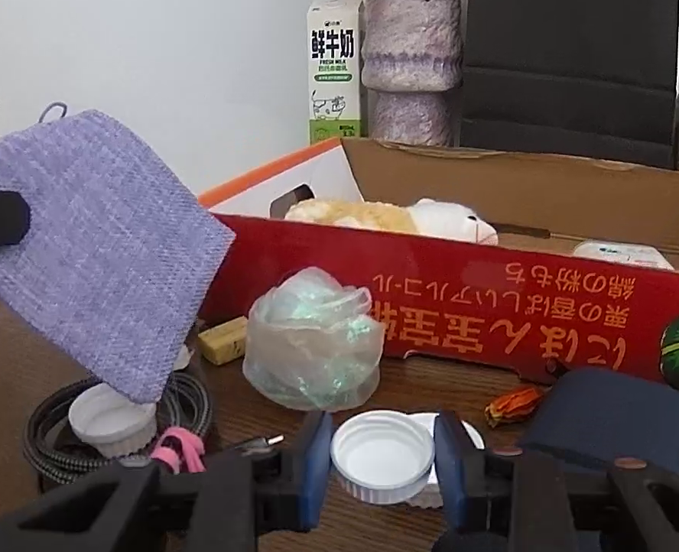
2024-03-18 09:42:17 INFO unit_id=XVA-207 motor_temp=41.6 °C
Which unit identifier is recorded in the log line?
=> XVA-207
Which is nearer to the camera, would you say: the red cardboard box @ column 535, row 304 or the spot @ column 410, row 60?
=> Looks like the red cardboard box.
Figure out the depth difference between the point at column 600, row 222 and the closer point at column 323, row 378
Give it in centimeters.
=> The gap is 19.5 cm.
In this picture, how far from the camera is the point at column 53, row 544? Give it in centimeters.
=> Close to 6.0 cm.
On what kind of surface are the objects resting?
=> The objects are resting on a brown tabletop with a wood-like appearance.
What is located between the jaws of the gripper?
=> A round, white, ridged cap is between the gripper's jaws.
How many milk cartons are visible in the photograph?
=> There is one milk carton visible.
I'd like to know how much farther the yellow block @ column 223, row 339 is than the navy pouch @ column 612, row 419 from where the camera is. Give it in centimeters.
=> Around 10.6 cm, I think.
